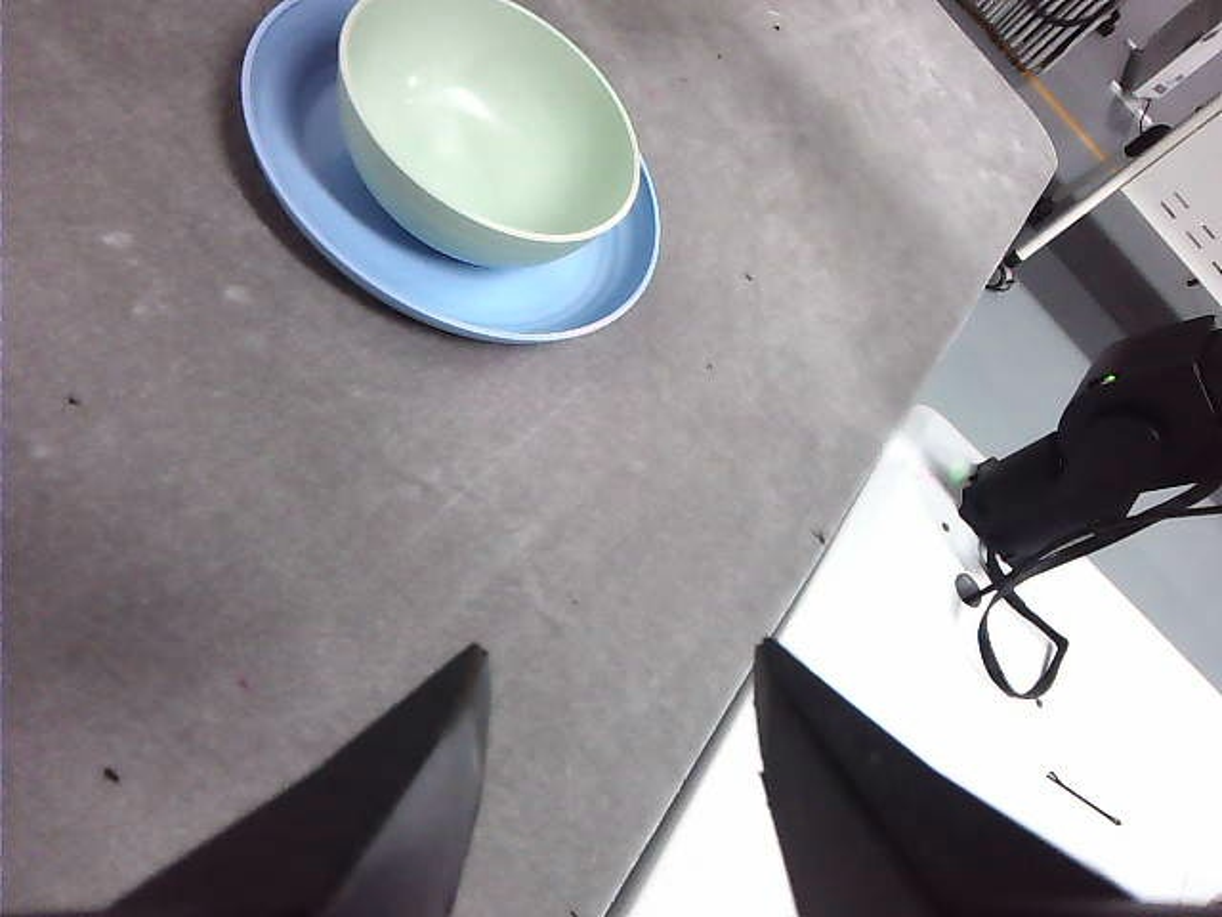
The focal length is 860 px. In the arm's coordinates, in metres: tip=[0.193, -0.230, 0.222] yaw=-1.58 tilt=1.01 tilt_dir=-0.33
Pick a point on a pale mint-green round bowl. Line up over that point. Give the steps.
Pale mint-green round bowl: pixel (485, 132)
Spot straight below the gripper: (341, 867)
Offset right in the picture ≈ 0.007 m
Offset up in the picture ≈ 0.335 m
Picture right, in the arm's axes = (cos(yaw), sin(yaw)) = (cos(-1.58), sin(-1.58)) = (-0.009, -1.000)
Picture up, in the arm's axes = (-sin(yaw), cos(yaw)) = (1.000, -0.009)
Move = offset right · picture right + offset up · picture up = 0.007 · (-0.009, -1.000) + 0.335 · (1.000, -0.009) = (0.335, -0.010) m
Target = tip + move = (0.193, -0.230) + (0.335, -0.010) = (0.528, -0.240) m
Distance to move = √(0.335² + (-0.010)²) = 0.335 m
Already lined up (within 0.02 m)? 0.335 ≥ 0.02, so no
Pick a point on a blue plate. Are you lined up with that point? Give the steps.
Blue plate: pixel (566, 297)
Spot straight below the gripper: (341, 867)
Offset right in the picture ≈ 0.059 m
Offset up in the picture ≈ 0.254 m
Picture right, in the arm's axes = (cos(yaw), sin(yaw)) = (cos(-1.58), sin(-1.58)) = (-0.009, -1.000)
Picture up, in the arm's axes = (-sin(yaw), cos(yaw)) = (1.000, -0.009)
Move = offset right · picture right + offset up · picture up = 0.059 · (-0.009, -1.000) + 0.254 · (1.000, -0.009) = (0.253, -0.061) m
Target = tip + move = (0.193, -0.230) + (0.253, -0.061) = (0.446, -0.291) m
Distance to move = √(0.253² + (-0.061)²) = 0.260 m
Lined up (within 0.02 m)? 0.260 ≥ 0.02, so no
